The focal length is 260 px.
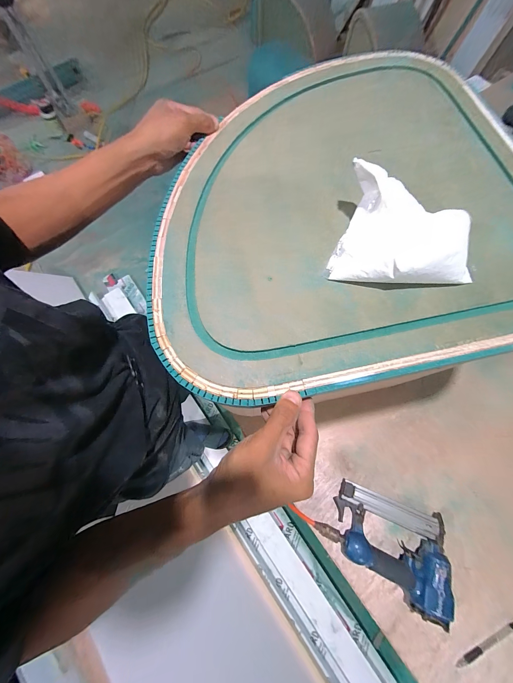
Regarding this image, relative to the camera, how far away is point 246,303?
0.985 feet

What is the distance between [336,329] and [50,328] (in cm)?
29.1

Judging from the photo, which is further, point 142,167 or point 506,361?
point 506,361

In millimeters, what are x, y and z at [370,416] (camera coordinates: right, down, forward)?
(274, 181, 614)

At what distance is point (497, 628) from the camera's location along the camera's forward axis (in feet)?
1.605

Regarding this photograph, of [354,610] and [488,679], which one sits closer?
[488,679]

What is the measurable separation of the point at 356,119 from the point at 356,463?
659 mm

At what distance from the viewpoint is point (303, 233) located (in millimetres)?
337

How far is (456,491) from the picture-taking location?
57.0cm

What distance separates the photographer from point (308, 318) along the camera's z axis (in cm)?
29.5

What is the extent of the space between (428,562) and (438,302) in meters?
0.520

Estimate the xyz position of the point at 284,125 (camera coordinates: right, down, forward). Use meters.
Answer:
(0.043, -0.340, 0.403)

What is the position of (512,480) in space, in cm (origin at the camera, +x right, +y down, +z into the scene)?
(58.8, 31.9, 58.8)

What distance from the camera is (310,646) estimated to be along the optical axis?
3.452 feet

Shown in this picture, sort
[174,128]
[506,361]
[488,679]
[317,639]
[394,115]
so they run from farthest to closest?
1. [317,639]
2. [506,361]
3. [488,679]
4. [394,115]
5. [174,128]

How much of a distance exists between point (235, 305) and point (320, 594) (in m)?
1.453

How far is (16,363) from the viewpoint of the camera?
206 mm

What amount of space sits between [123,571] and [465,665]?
2.193 ft

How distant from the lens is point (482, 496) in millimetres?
571

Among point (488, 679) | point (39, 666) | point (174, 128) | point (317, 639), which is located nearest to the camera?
point (174, 128)

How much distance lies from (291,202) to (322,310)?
0.545 ft

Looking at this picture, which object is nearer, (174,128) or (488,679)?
(174,128)

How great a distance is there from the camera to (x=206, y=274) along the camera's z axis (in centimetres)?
31.5
